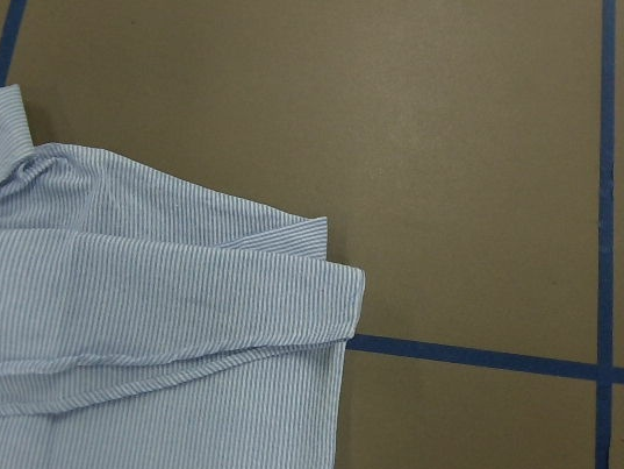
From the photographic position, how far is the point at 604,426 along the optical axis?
319 millimetres

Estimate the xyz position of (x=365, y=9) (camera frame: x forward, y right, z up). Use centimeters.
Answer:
(37.0, 3.6, 15.3)

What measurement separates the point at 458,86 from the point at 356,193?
4.09 inches

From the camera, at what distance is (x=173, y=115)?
34.0cm

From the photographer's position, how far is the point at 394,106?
1.167 feet

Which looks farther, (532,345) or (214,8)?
(214,8)

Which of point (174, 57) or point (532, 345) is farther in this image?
point (174, 57)

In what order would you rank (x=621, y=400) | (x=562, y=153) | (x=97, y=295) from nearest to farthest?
(x=97, y=295) → (x=621, y=400) → (x=562, y=153)

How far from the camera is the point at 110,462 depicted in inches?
11.03

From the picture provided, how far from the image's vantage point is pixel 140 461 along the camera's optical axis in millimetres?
284

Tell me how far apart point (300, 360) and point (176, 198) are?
122mm

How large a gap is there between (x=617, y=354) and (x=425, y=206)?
149 mm

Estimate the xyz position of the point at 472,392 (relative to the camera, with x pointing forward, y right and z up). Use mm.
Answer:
(316, 95, -94)

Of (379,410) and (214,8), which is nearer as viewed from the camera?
(379,410)

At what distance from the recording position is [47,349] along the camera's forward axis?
11.06 inches

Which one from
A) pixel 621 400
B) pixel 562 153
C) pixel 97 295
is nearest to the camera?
pixel 97 295

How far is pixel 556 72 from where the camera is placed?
0.373m

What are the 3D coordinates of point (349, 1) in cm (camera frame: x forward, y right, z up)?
(37.1, 2.5, 15.8)

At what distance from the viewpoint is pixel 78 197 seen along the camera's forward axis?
1.044 feet

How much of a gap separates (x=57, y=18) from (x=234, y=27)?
0.112m

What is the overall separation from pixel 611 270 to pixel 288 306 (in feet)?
0.683

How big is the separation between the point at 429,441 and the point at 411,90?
0.726 ft

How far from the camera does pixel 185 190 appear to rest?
0.327 meters
